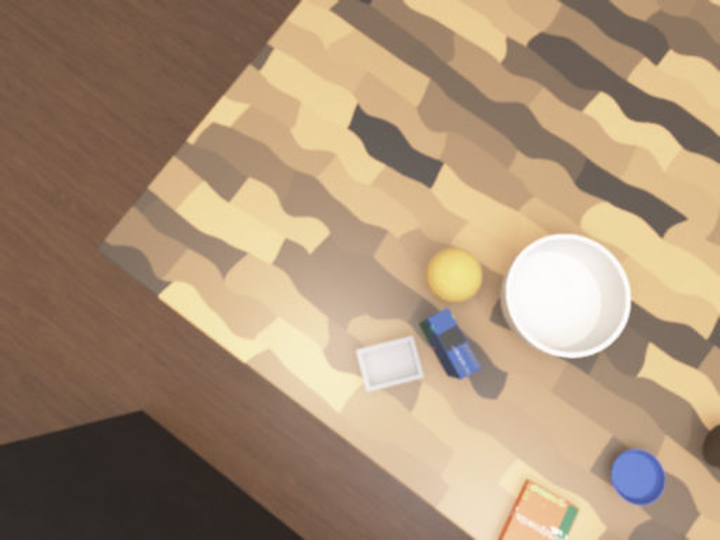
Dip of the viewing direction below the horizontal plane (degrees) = 81 degrees
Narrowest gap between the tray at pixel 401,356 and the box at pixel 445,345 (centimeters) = 1.5 cm
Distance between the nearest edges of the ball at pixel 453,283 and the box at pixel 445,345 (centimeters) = 1.5 cm
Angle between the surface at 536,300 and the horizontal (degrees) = 0 degrees
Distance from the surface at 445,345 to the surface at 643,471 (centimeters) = 30.3 cm
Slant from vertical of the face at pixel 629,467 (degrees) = 90 degrees
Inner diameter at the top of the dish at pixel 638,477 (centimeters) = 6.1 cm
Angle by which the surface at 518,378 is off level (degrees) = 0 degrees
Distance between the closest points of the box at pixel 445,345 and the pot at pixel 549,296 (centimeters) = 6.6 cm
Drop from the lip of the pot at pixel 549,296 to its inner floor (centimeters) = 5.3 cm
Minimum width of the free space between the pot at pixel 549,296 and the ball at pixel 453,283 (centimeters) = 2.6 cm
